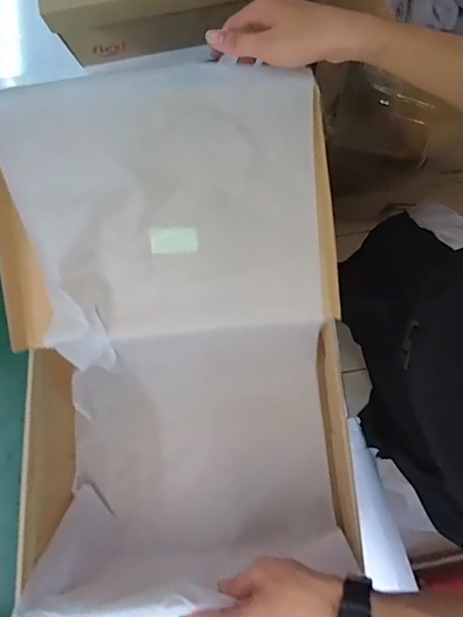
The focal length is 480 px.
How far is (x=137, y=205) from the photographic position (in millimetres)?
503

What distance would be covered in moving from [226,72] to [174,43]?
27.7 centimetres

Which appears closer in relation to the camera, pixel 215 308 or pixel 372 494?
pixel 215 308

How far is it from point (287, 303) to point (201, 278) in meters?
0.099

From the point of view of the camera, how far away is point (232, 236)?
520mm

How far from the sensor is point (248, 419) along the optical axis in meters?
0.672

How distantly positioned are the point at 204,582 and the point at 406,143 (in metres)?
0.603

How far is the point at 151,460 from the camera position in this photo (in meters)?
0.647

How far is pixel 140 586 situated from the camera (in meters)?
0.581

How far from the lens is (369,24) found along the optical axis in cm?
37.2

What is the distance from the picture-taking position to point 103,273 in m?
0.523

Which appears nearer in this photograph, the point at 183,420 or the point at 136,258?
the point at 136,258

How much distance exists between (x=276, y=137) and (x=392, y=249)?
0.212 m

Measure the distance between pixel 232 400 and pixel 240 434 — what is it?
0.141 feet

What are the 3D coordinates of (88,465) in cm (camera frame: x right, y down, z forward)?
(-17.5, 18.9, 65.4)

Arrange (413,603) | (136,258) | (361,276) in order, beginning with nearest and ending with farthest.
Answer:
(413,603)
(136,258)
(361,276)

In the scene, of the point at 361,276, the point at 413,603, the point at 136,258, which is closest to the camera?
the point at 413,603

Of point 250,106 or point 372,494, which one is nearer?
point 250,106

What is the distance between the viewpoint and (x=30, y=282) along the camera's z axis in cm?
54.9

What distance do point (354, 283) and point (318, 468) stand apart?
251 mm

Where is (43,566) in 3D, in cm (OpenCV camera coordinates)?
(-19.5, 26.6, 57.7)

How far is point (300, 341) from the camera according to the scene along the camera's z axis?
2.239ft

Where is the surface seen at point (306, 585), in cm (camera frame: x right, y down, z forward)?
(6.7, 23.7, 45.3)
